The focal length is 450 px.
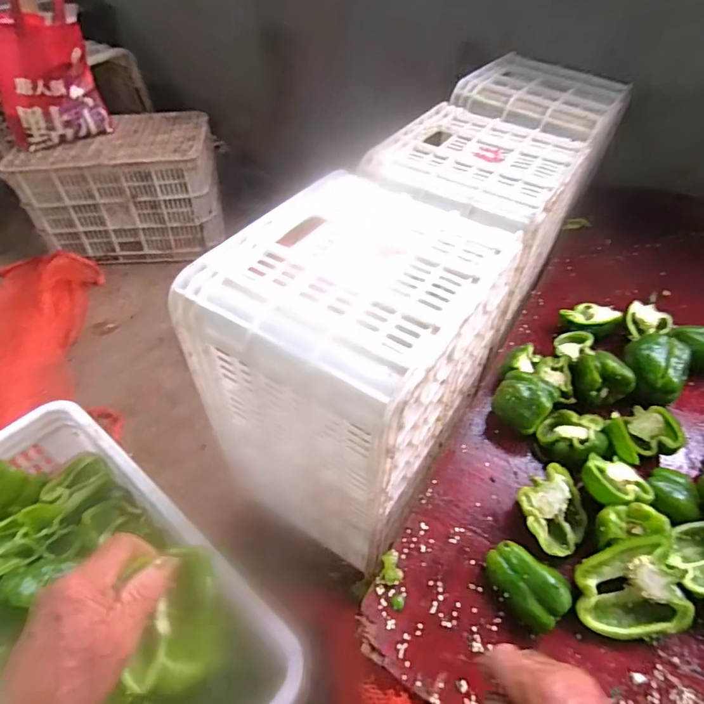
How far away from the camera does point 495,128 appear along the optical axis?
79.1 cm

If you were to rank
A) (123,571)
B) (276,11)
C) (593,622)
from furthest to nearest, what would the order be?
(276,11) → (593,622) → (123,571)

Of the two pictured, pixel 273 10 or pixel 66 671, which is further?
pixel 273 10

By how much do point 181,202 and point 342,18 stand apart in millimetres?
694

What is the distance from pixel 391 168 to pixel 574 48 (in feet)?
2.493

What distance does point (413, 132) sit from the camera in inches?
30.30

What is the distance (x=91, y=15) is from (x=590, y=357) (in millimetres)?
2076

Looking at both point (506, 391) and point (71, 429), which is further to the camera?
point (71, 429)

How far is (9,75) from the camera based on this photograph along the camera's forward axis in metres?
1.085

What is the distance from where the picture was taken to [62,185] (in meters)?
1.197

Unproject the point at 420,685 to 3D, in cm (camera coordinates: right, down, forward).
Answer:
(6.6, 32.4, 43.8)

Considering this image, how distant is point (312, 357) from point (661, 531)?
408mm

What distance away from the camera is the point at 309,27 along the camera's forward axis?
4.462ft

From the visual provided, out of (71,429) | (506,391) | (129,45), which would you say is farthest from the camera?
(129,45)

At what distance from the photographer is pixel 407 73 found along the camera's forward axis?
4.217 feet

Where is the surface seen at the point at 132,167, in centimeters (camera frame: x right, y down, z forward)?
(-58.1, -48.7, 119.0)

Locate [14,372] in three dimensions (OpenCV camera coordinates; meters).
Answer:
(-0.764, 0.047, 1.019)

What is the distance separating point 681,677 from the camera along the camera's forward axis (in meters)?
0.441

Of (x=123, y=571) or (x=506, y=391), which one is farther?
(x=506, y=391)

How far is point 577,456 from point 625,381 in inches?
5.78

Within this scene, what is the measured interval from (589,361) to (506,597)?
13.43 inches

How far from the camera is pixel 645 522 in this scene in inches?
18.99

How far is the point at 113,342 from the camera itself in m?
1.125
